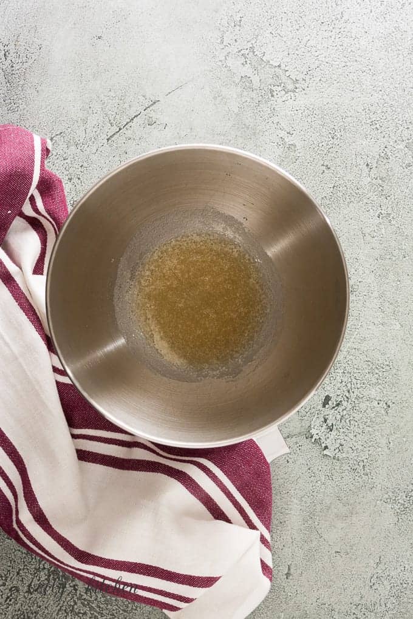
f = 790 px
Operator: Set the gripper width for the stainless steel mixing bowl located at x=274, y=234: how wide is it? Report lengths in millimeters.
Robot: Maybe 233 millimeters.
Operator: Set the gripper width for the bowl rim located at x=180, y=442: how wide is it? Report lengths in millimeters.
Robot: Maybe 223 millimeters.
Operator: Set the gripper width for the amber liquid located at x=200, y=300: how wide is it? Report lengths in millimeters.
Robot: Maybe 107 millimeters.
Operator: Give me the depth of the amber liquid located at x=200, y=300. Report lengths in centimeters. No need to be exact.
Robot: Its depth is about 63 centimeters.
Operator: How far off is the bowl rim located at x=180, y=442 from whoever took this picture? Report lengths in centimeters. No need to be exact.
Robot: 59 centimeters, roughly.
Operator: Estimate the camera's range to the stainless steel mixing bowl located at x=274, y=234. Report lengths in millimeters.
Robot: It's 630 millimeters away.
